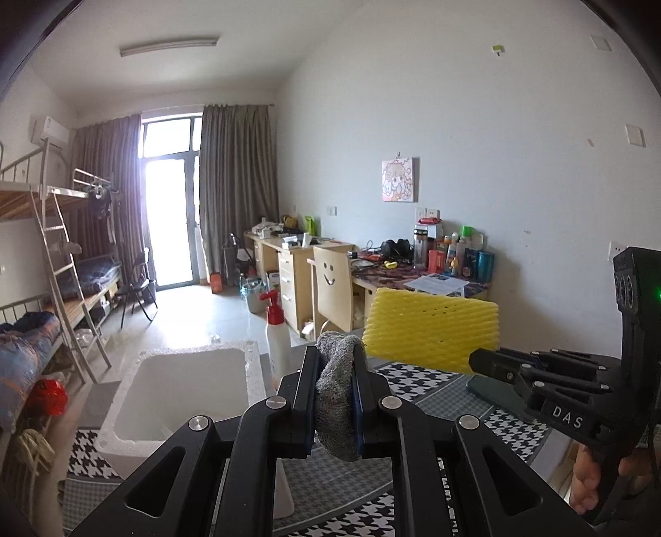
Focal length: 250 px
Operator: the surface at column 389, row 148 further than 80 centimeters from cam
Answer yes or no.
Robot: yes
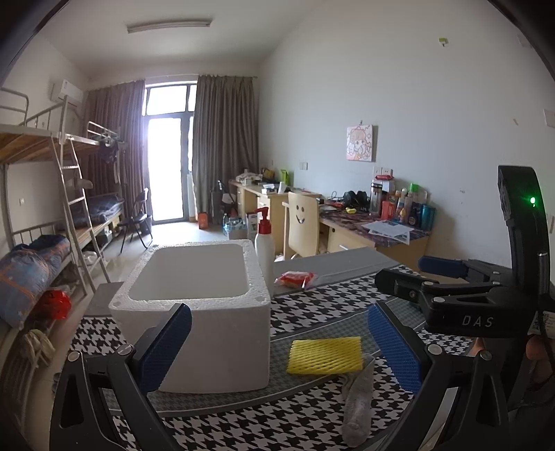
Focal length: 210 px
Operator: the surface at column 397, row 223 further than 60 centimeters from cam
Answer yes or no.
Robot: yes
